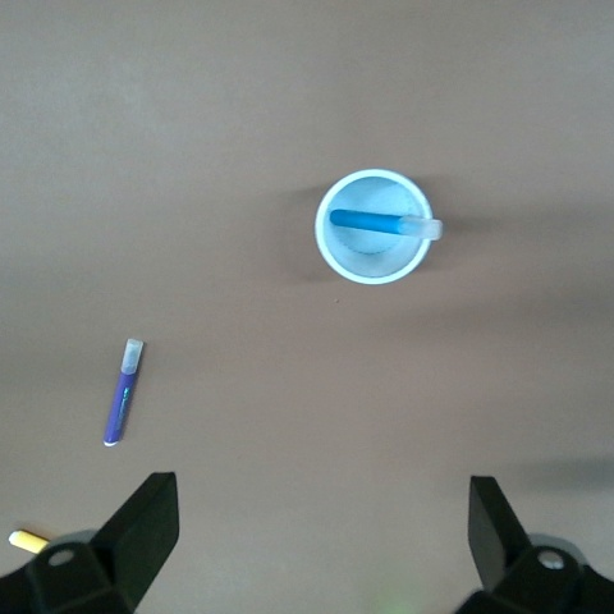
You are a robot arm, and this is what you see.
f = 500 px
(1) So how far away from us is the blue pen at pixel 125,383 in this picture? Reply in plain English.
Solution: About 52.4 centimetres.
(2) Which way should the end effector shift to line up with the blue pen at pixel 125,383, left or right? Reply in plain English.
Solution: Left, as far as I can tell.
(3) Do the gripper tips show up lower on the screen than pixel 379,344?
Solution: Yes.
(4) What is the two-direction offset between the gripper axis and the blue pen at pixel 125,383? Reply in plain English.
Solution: Move 23.6 centimetres to the left and 6.0 centimetres down.
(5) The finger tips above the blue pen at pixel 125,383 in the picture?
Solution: No.
